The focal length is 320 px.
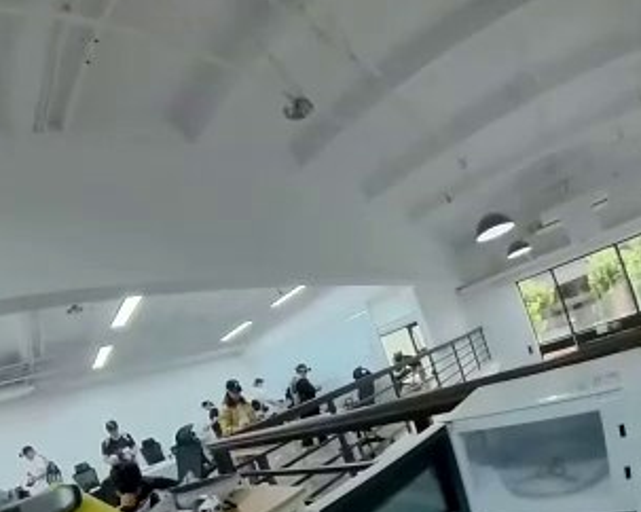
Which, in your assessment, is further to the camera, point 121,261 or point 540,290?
point 540,290

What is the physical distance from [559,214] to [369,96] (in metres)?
4.571

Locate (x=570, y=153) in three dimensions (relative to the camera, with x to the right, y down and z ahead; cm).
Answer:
(417.0, -202.5, 489.8)

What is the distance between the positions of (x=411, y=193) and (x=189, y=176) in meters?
3.594

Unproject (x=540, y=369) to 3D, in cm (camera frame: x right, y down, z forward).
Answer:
(56.2, 25.0, 68.1)

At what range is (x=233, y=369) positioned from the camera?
5.834m

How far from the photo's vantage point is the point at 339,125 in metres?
3.550

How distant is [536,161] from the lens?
4.975 metres

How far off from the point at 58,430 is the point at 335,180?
616.2 centimetres

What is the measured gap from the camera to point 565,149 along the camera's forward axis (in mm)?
4779

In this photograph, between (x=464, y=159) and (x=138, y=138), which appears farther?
(x=464, y=159)

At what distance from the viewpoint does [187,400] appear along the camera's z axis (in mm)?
5378

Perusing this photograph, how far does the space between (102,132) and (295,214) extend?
1961mm

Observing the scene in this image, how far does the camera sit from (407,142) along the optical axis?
4276 millimetres

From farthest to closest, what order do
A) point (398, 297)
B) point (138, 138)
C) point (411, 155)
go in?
point (398, 297)
point (411, 155)
point (138, 138)

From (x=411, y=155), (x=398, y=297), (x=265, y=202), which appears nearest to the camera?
(x=265, y=202)

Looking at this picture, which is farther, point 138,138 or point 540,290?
point 540,290

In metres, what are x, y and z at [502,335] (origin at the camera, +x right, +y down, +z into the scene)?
(3.577, 1.367, 5.656)

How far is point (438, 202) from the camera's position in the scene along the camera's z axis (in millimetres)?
5489

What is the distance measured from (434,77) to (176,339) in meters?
5.410

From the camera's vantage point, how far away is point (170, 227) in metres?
2.324

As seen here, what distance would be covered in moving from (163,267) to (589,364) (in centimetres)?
230.5

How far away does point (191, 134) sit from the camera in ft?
9.108
